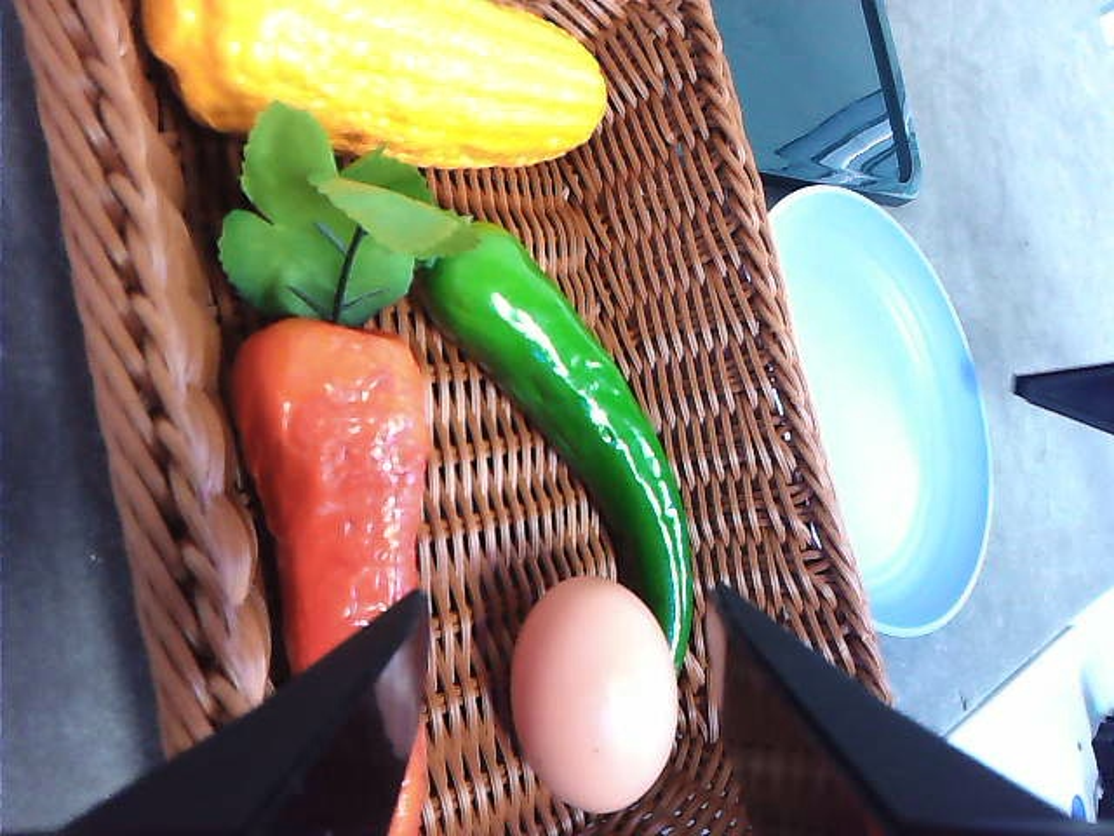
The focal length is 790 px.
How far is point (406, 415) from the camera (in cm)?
17.9
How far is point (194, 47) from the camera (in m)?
0.16
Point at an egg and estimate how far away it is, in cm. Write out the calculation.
Pixel: (594, 680)
Edges: (512, 694), (676, 694)
Size in the image = 676 - 512 = 164 px
Actual size ≈ 4.3 cm
Depth = focal length × actual size / size in the image = 790 × 4.3 / 164 = 20.7 cm
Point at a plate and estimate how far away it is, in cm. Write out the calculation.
Pixel: (888, 364)
Edges: (842, 189), (953, 614)
Size in the image = √((953 - 842)² + (614 - 189)²) = 439 px
Actual size ≈ 20.7 cm
Depth = focal length × actual size / size in the image = 790 × 20.7 / 439 = 37.3 cm
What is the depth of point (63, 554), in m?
0.17
